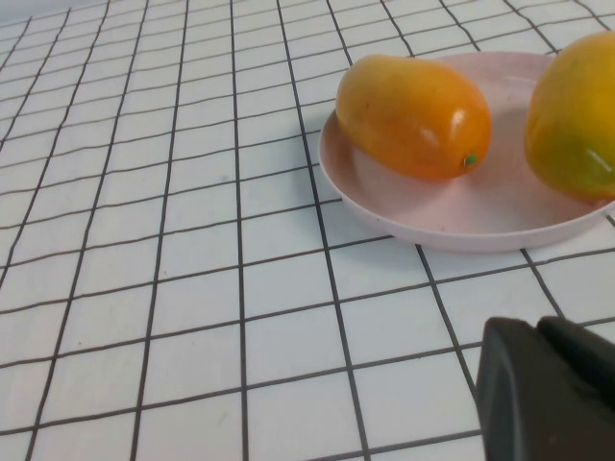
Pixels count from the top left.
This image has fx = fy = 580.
**how far between the fruit near (408, 110) and the pink plate near (496, 208)**
6.9 cm

**What would you say the width of the fruit near (408, 110) is?**
6.4 cm

**How far away does the pink plate sit from the point where this was shot?**
30.5 cm

